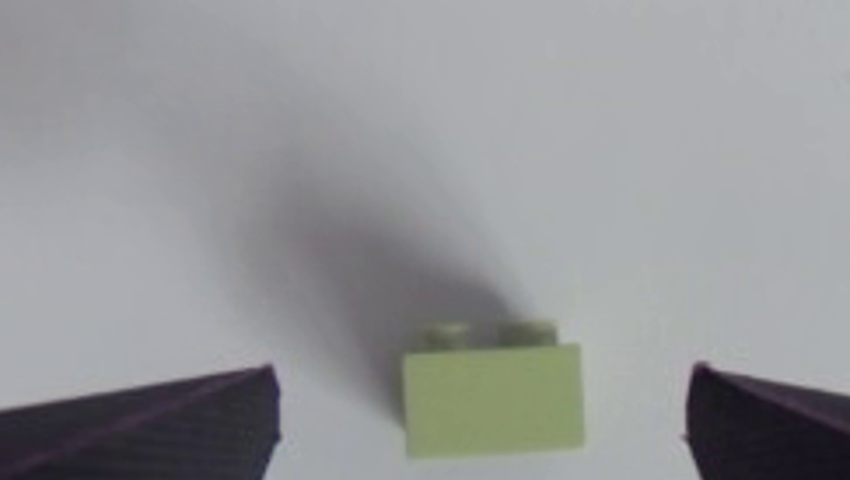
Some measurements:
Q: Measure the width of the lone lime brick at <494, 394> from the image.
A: 1.8 cm
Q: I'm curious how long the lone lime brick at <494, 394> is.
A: 3.1 cm
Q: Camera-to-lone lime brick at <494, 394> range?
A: 13.3 cm
